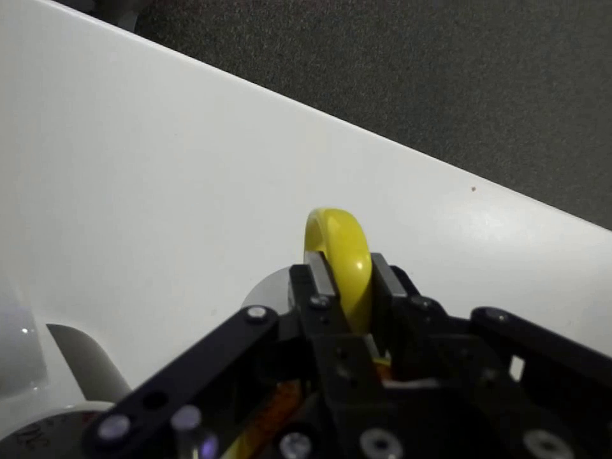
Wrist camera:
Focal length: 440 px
estimated depth of the gray floor at (399, 77) (millimetres) ... 1667
the surface at (115, 437) distance from lens (millimetres) ... 75
farther from viewpoint the surface at (62, 18) vs the surface at (301, 46) ... surface at (301, 46)
